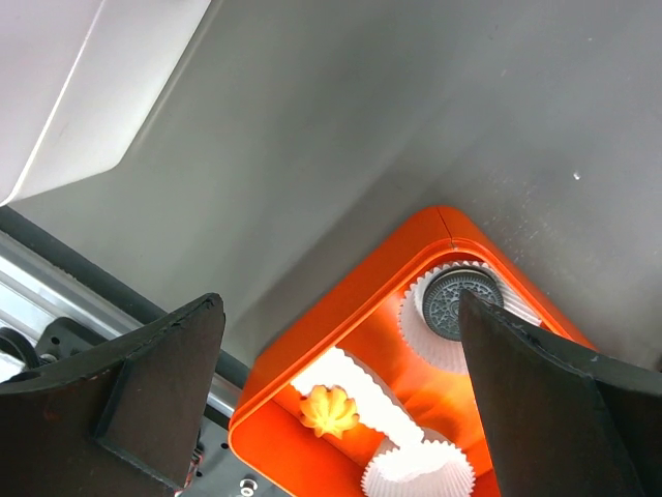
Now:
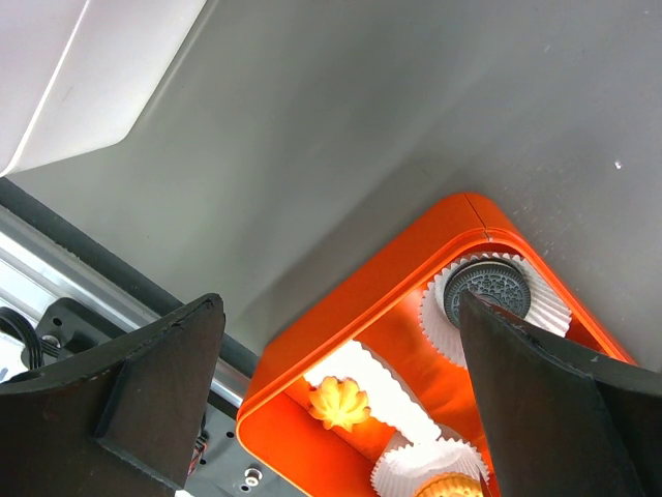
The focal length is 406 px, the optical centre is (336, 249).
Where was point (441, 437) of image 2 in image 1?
[425, 439]
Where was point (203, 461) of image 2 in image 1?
[199, 473]
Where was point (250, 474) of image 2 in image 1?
[245, 485]
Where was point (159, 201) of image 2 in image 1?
[152, 222]
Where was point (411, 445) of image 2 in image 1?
[398, 449]
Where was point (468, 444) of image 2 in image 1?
[453, 446]
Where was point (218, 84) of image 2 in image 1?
[205, 112]
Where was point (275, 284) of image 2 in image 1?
[264, 297]
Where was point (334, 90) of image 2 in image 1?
[312, 115]
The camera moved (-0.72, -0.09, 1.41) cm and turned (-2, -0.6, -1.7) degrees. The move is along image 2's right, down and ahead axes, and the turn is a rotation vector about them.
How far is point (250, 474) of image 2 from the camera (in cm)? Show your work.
In image 1: (245, 485)
Lens distortion: small
With the camera's turn undone = (245, 485) rotated by (2, 0.6, 1.7) degrees = (245, 463)
Disparity in y = 463 - 474 = -11 px
Pixels from centre = 463 - 249 = 214 px
Depth = (focal length · move down - pixels from centre · move ahead) / disparity = (406 · (-0.09) - 214 · 1.41) / (-11) = (-36.54 - 301.74) / (-11) = -338.28 / (-11) = 30.8 cm
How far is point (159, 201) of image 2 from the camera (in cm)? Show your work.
In image 1: (152, 222)
Lens distortion: small
With the camera's turn undone = (152, 222) rotated by (2, 0.6, 1.7) degrees = (158, 203)
Disparity in y = 203 - 201 = 2 px, too small to triangulate
Depth by eye ≈ 23.2 cm
